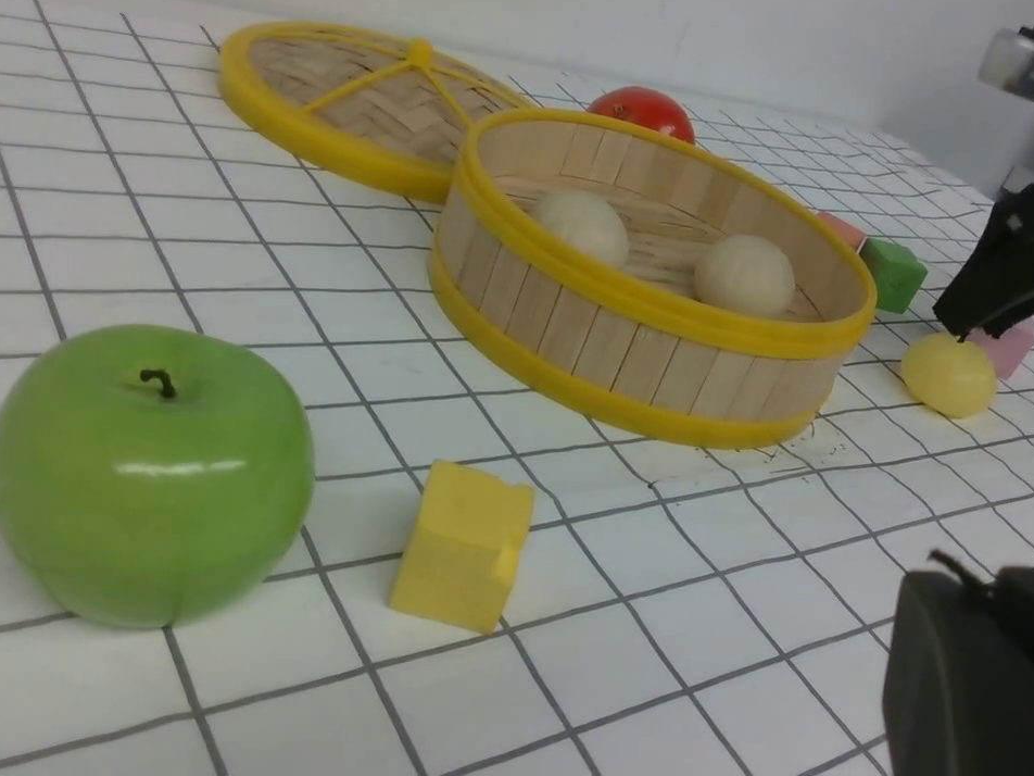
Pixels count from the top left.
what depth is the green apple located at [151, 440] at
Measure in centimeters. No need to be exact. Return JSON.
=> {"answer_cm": 24}
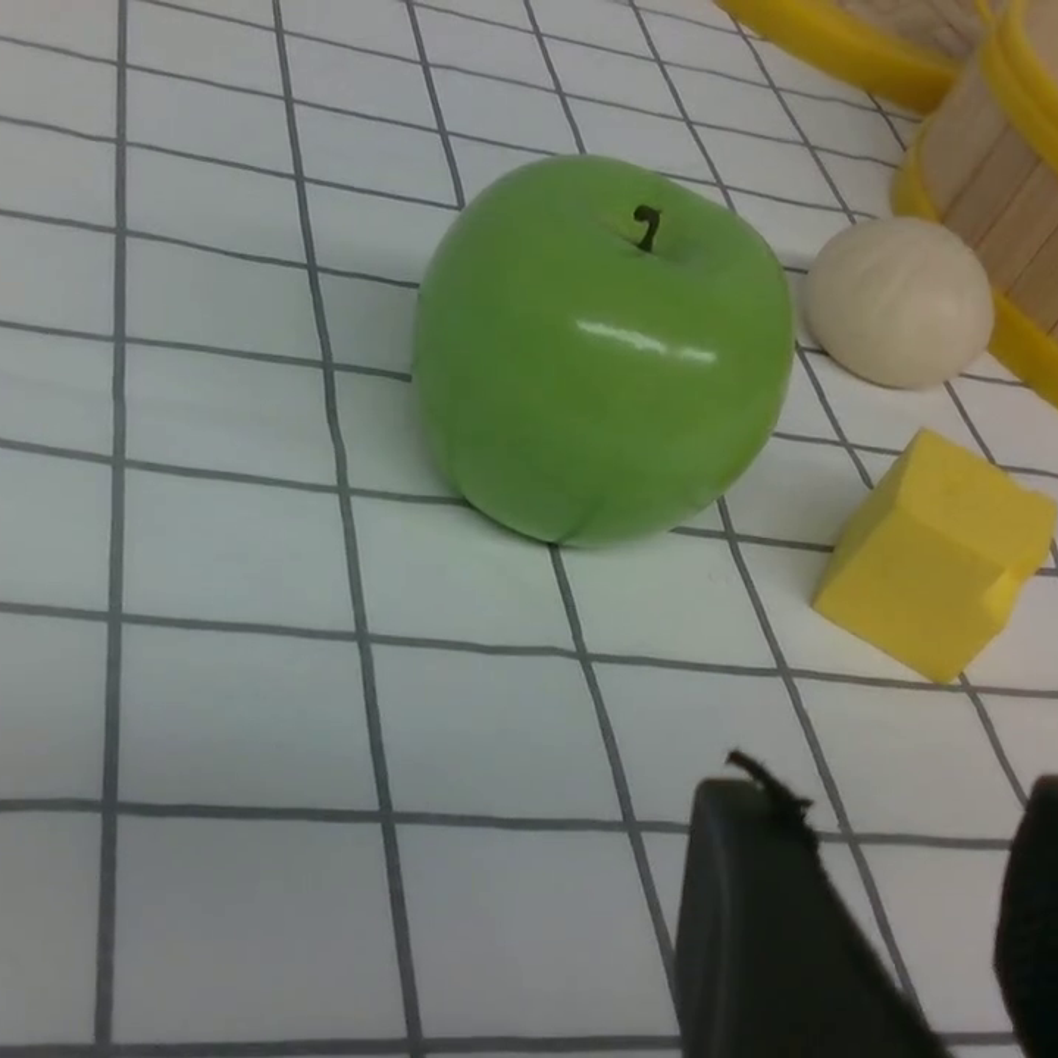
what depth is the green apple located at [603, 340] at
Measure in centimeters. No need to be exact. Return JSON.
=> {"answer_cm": 25}
